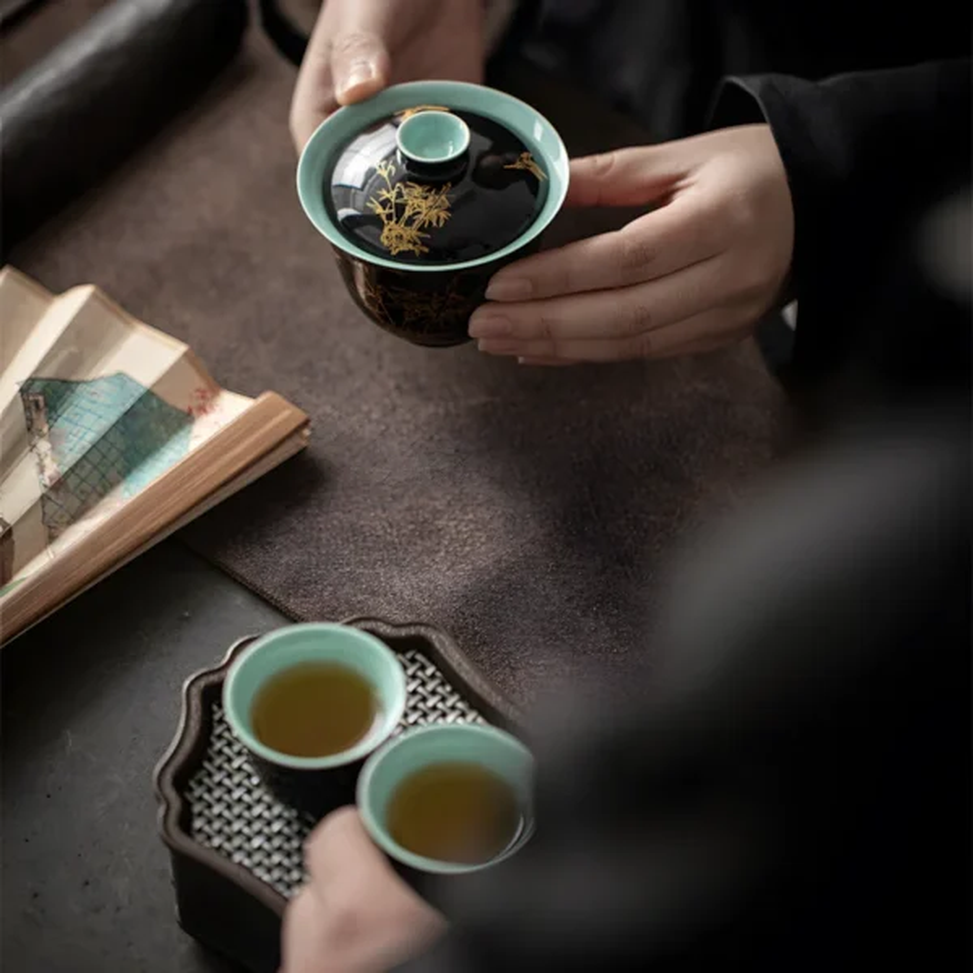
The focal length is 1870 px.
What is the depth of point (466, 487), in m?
0.848
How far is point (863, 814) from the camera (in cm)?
58.3
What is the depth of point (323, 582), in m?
0.809
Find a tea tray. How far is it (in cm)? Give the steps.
Position in the image: (250, 819)
Opposite edges: (175, 891), (448, 638)
Size in the image = √((448 - 175)² + (891 - 638)²) = 372 px
True size ≈ 14.0 cm
Distance from the camera = focal length × true size / size in the image = 1870 × 14.0 / 372 = 70.4 cm
